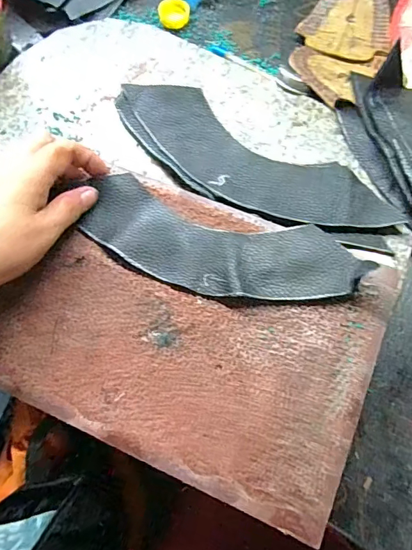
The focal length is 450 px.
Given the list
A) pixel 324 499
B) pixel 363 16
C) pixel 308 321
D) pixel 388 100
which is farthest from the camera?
pixel 363 16

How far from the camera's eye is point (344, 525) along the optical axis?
29.9 cm

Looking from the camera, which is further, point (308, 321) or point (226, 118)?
point (226, 118)

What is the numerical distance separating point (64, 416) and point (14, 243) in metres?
0.115

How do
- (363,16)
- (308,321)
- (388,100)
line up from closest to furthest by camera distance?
(308,321) → (388,100) → (363,16)

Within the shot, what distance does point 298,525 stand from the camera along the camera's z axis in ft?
0.878

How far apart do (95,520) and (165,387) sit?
0.254 metres

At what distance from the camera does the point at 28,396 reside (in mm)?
305

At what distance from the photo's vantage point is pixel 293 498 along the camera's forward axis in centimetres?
27.2

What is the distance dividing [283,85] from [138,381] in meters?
0.282

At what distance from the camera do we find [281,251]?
31.9 centimetres

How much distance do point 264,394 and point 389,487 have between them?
108mm

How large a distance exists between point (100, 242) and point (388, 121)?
24.7 cm

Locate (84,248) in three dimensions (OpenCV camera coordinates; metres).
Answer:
(-0.089, -0.020, 0.334)

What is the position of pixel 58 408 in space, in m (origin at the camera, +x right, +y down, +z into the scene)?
(-0.095, 0.086, 0.300)

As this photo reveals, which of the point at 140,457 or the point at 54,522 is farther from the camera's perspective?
the point at 54,522

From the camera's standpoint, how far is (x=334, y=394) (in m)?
0.289

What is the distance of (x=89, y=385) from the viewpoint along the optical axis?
303 millimetres

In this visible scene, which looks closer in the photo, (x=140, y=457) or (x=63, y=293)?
(x=140, y=457)

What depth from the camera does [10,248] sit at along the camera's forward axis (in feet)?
0.936

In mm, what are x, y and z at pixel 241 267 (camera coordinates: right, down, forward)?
(25, -6, 312)

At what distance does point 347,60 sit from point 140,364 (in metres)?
0.331

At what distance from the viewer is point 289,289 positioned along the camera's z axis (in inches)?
12.13
